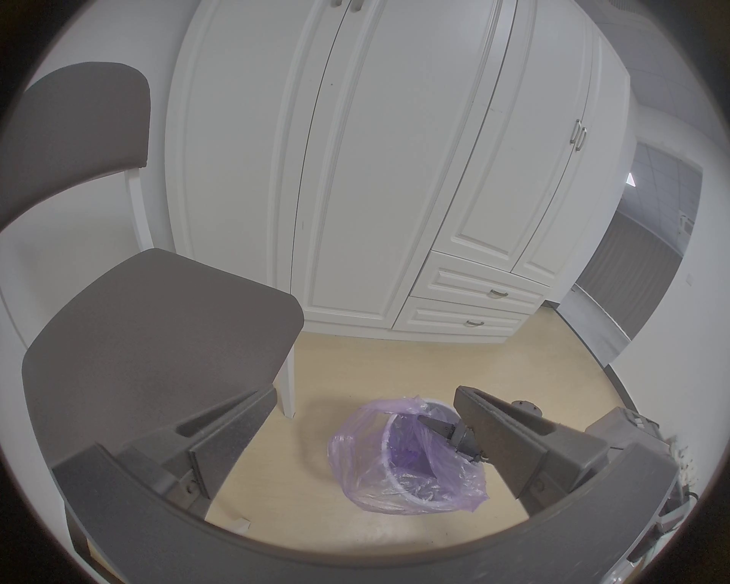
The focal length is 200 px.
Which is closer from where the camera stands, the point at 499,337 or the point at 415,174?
the point at 415,174

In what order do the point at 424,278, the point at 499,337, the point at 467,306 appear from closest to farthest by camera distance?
the point at 424,278 → the point at 467,306 → the point at 499,337

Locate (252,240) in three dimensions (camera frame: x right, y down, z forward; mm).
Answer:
(-315, -146, 497)

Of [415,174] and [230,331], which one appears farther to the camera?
[415,174]

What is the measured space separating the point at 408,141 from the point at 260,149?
1.135ft

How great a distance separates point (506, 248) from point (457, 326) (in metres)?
0.40

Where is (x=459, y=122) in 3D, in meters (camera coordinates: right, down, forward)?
(0.233, -0.419, 0.361)

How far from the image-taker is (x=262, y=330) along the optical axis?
0.21 meters

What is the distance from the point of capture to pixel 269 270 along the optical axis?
1.846 feet

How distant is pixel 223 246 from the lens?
19.38 inches

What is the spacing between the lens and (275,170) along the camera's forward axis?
0.40 m

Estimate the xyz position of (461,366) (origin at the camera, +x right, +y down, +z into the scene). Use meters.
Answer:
(0.449, 0.345, 0.824)

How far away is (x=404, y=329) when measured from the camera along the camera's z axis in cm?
80.4

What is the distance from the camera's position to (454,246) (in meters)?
0.58

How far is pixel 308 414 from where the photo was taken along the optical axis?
0.52m

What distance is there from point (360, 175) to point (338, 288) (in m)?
0.34

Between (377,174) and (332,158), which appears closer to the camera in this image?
(332,158)

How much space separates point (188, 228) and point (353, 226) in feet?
1.60

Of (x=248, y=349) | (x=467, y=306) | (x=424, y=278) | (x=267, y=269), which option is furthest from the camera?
(x=467, y=306)

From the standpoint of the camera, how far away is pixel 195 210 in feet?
1.35

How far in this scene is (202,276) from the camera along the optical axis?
24.4 cm

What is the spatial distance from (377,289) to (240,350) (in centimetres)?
51.2

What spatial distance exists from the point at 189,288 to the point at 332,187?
37.7 cm
